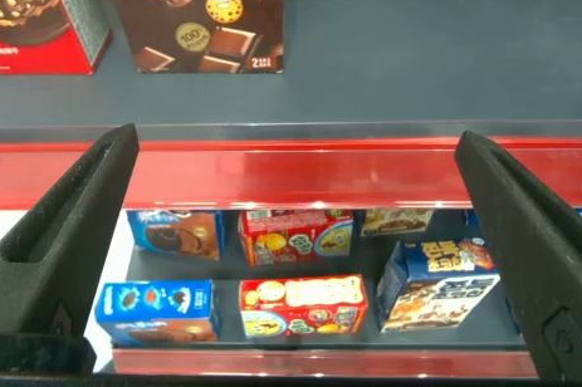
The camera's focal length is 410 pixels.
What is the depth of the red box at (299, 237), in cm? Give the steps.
True span ≈ 14.1 cm
Opposite edges: (241, 237), (350, 237)
Apparent span = 350 − 241 = 109 px
Depth = focal length × true span / apparent span = 410 × 14.1 / 109 = 53.0 cm
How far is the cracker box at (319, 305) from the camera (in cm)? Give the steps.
True span ≈ 14.1 cm
Opposite edges: (240, 309), (367, 303)
Apparent span = √((367 − 240)² + (309 − 303)²) = 127 px
Depth = focal length × true span / apparent span = 410 × 14.1 / 127 = 45.5 cm
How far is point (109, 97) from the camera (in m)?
0.23
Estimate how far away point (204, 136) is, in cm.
21.4
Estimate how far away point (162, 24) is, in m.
0.21
